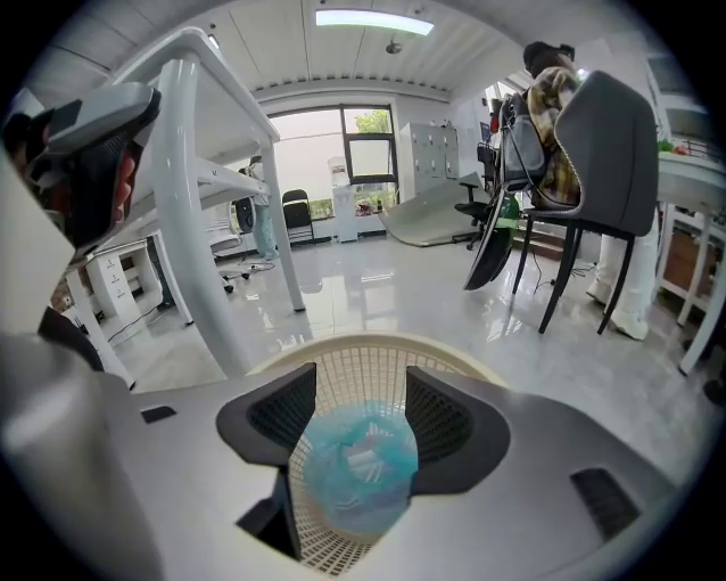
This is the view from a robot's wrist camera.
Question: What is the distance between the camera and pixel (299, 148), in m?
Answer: around 2.495 meters

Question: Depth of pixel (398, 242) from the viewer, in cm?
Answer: around 228.9 centimeters

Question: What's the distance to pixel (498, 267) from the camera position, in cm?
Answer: around 56.4 centimeters

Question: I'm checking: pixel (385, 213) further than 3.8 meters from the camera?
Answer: no

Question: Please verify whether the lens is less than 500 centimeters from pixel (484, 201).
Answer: yes

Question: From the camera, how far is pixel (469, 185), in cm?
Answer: around 174.1 centimeters

